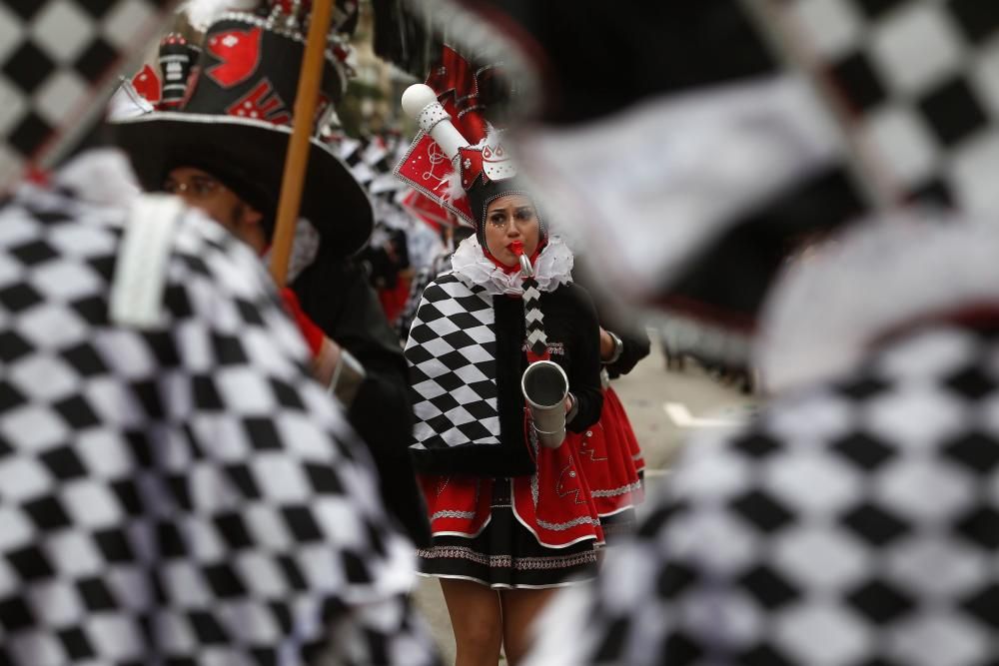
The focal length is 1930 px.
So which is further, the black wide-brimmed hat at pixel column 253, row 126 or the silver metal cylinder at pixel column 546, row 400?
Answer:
silver metal cylinder
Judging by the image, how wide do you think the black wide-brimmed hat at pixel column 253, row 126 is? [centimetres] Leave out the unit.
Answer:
46
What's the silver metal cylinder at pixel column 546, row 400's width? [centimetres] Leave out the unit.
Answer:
10
